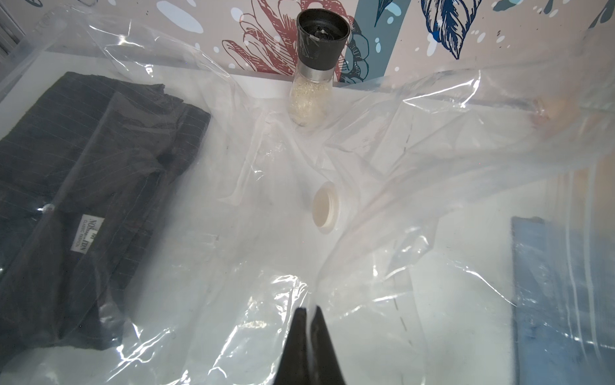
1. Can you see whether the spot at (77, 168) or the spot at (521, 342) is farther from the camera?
The spot at (521, 342)
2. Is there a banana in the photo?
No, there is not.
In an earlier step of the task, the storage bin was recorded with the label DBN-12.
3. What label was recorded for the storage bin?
The storage bin was recorded with the label DBN-12.
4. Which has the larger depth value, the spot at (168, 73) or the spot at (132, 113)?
The spot at (168, 73)
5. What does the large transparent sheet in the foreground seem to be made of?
Thin, clear plastic
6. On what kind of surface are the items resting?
The items are resting on a plain white surface.
